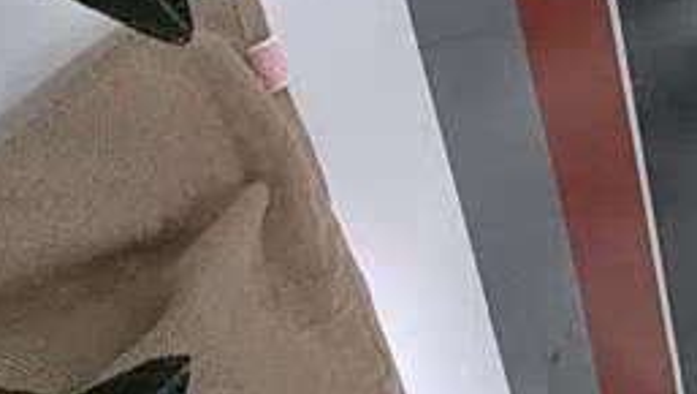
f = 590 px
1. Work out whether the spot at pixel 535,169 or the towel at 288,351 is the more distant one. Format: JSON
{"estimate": "spot at pixel 535,169"}
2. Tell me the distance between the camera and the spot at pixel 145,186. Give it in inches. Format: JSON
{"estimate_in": 12.1}
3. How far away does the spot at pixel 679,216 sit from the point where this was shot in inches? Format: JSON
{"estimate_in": 127.4}
